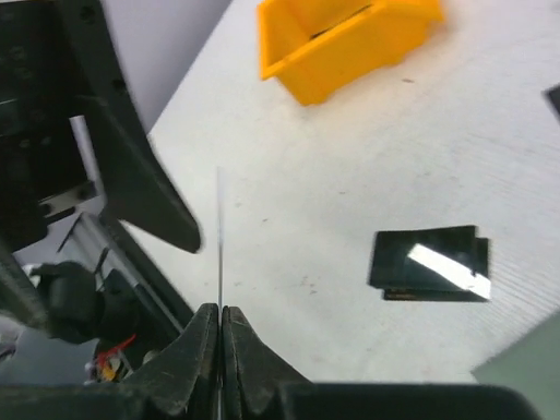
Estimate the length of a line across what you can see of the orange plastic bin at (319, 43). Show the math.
Physical size ≈ 15.6 cm
Edges: (260, 51), (408, 51)
Size in the image = 408 - 260 = 148 px
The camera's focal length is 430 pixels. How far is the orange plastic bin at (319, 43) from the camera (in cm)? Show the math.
Depth = focal length * physical size / size in the image = 430 * 15.6 / 148 = 45.3 cm
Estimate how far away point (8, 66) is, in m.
0.178
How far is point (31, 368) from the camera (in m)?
0.755
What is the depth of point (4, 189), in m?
0.193
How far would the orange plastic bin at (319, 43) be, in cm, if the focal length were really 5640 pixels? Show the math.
Depth = focal length * physical size / size in the image = 5640 * 15.6 / 148 = 594.5 cm
